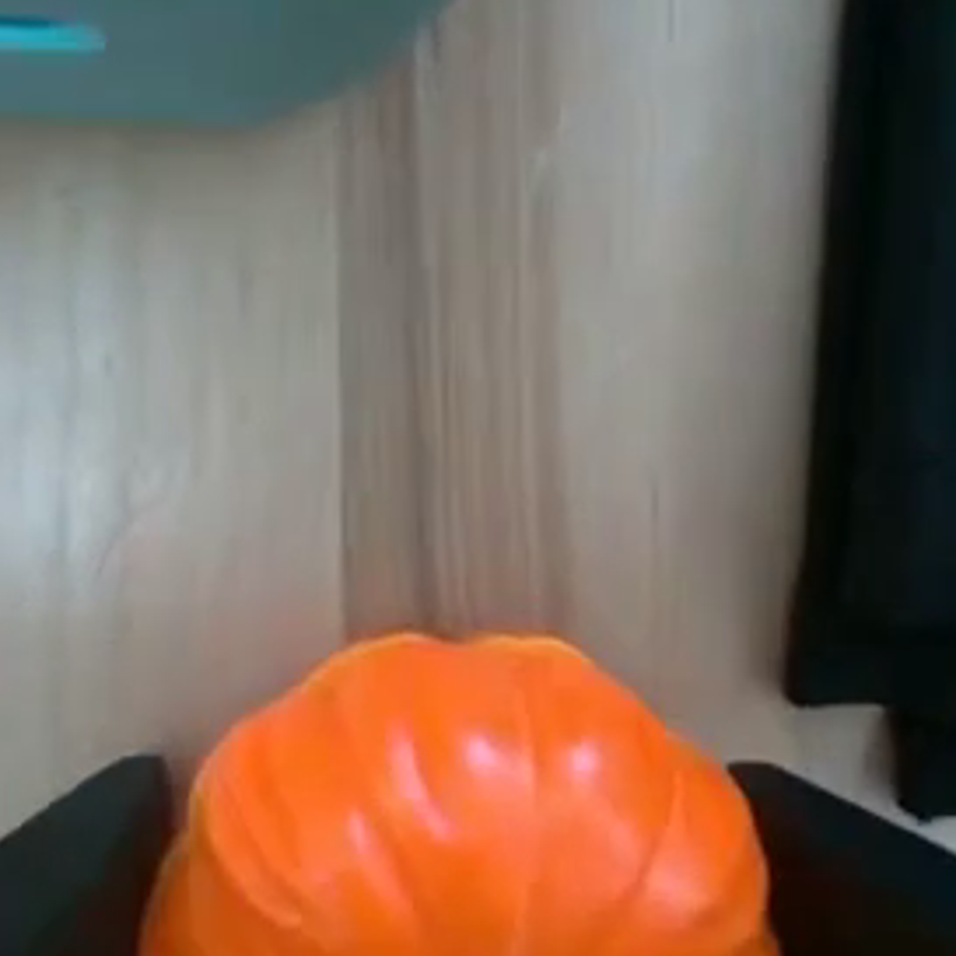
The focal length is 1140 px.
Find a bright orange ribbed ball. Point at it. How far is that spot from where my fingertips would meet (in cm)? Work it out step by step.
Where the fingertips would meet: at (471, 825), depth ≈ 11.0 cm
Bright orange ribbed ball: at (460, 915), depth ≈ 7.9 cm
Forward = object depth − fingertip depth = 7.9 − 11.0 = -3.1 cm
Right of the fingertips ≈ -0.4 cm
Down from the fingertips ≈ 0.1 cm
Distance = √(forward² + right² + down²) = √((-3.1)² + (-0.4)² + 0.1²) = 3.1 cm
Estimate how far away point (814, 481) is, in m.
0.103
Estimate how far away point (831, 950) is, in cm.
8.9
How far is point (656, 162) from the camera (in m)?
0.100
